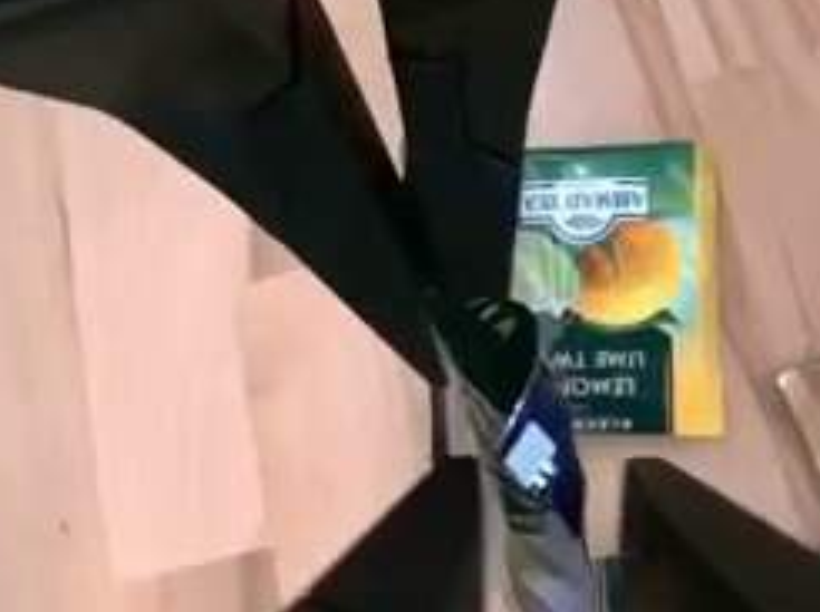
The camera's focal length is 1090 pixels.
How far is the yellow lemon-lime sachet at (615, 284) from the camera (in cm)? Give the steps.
Real span ≈ 7.1 cm
Edges: (611, 147), (620, 428)
Span in the image = √((620 − 611)² + (428 − 147)²) = 281 px
Distance = focal length × real span / span in the image = 1090 × 7.1 / 281 = 27.5 cm
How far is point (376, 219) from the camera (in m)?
0.11
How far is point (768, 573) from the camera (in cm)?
7.9
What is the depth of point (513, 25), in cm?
9.9
